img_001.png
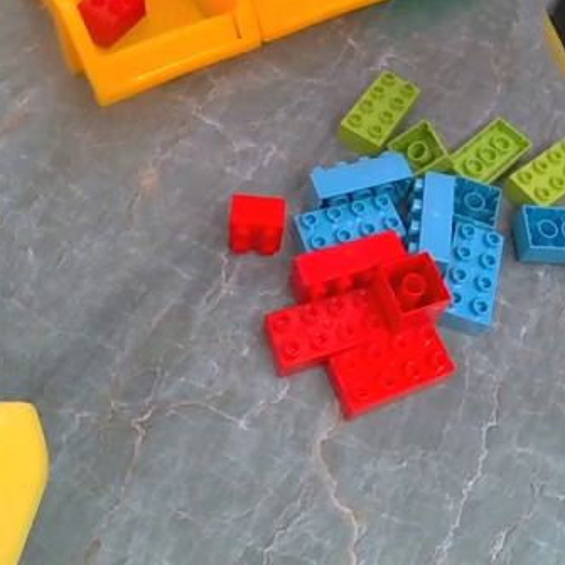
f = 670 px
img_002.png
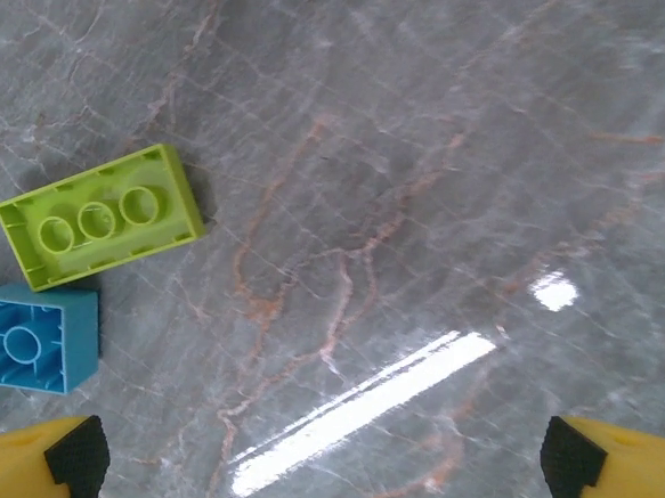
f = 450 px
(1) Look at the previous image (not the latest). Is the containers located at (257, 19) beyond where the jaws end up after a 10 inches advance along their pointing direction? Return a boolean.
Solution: true
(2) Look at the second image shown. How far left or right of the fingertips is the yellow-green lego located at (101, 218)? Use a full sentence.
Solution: Lining my fingers up with the yellow-green lego located at (101, 218) takes a sideways move of 2.9 inches to the left.
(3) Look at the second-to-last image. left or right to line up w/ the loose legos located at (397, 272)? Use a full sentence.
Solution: For alignment with the loose legos located at (397, 272), the direction of travel is right.
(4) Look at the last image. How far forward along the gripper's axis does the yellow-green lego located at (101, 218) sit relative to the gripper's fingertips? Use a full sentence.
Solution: The approach depth from the fingertips to the yellow-green lego located at (101, 218) is about 2.9 inches.
